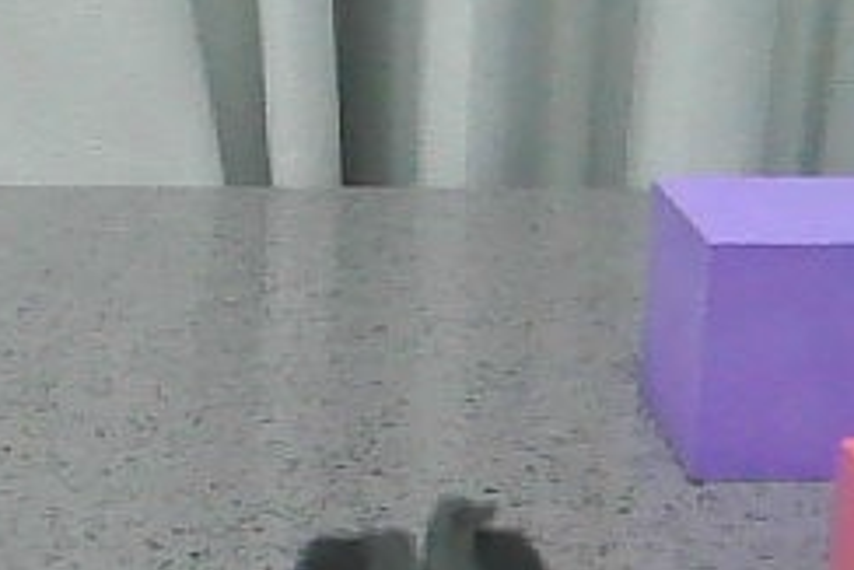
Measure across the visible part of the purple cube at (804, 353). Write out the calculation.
Physical size ~ 7.7 cm
Edges: (801, 476), (809, 179)
Size in the image = sqrt((809 - 801)**2 + (476 - 179)**2) = 297 px
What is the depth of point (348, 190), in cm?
65.9
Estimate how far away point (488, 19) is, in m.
0.658
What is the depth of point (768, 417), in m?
0.404
